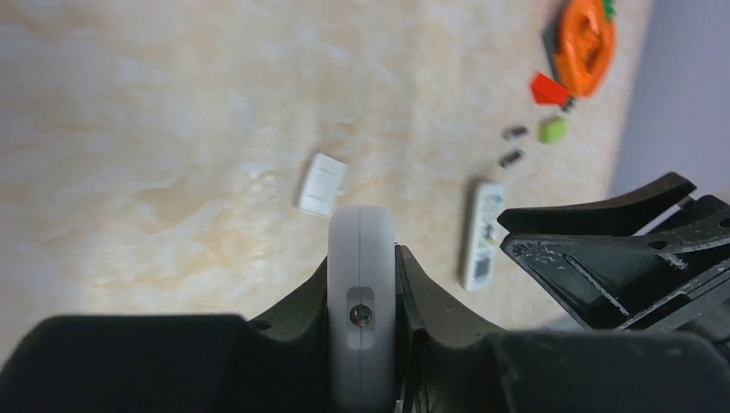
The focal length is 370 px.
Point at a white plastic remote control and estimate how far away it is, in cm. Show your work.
Location: (479, 255)
Edges: (474, 289), (492, 182)
Size in pixels = sqrt((492 - 474)^2 + (289 - 182)^2) = 109 px
Physical size ≈ 13.2 cm
Depth = focal length * physical size / size in pixels = 370 * 13.2 / 109 = 44.8 cm
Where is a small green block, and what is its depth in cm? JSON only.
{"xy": [553, 128], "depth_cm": 51.0}
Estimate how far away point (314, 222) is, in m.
0.31
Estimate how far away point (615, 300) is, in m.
0.22
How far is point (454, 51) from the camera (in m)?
0.37
